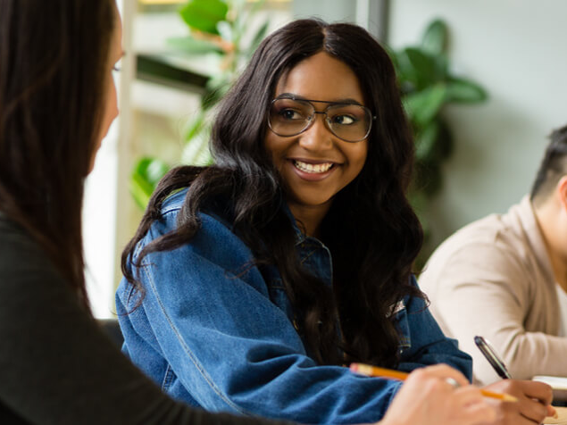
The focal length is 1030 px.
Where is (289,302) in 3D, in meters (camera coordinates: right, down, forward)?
(0.01, 0.14, 1.62)

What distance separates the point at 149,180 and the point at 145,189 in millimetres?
37

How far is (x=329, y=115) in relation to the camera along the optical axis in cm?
174

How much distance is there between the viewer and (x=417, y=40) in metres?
5.74

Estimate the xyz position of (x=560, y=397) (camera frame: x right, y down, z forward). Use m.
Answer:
(0.61, 0.41, 2.28)

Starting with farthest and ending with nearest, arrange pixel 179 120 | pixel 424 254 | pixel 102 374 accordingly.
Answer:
pixel 424 254, pixel 179 120, pixel 102 374

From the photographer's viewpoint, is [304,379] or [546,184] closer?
[304,379]

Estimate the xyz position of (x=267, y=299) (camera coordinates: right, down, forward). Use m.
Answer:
(-0.02, 0.13, 1.52)

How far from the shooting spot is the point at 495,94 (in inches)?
220

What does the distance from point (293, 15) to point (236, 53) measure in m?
0.98

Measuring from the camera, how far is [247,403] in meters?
1.38

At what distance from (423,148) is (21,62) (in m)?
4.52

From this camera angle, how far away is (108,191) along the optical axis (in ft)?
12.7

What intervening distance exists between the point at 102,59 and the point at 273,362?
51 cm

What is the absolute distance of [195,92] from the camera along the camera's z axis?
4899mm

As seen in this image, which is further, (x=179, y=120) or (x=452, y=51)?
(x=452, y=51)

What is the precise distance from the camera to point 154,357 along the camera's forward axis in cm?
160

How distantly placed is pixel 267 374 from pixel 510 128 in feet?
14.5

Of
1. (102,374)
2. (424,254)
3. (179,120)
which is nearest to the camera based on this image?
(102,374)

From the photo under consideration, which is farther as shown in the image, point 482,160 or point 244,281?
point 482,160

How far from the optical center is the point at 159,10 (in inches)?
194

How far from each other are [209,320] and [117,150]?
8.25 ft

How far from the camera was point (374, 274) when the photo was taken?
1.84 meters
